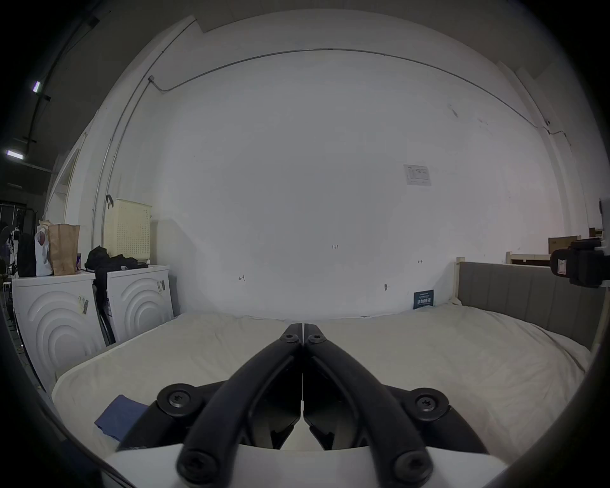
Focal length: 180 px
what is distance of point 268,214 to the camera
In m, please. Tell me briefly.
Approximately 1.19 m.
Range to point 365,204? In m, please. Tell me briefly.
It's about 1.15 m away.
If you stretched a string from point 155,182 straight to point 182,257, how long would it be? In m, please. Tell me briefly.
~0.85 m
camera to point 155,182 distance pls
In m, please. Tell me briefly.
I'd say 1.30 m.
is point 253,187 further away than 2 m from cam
no
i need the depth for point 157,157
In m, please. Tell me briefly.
Estimated at 1.31 m.
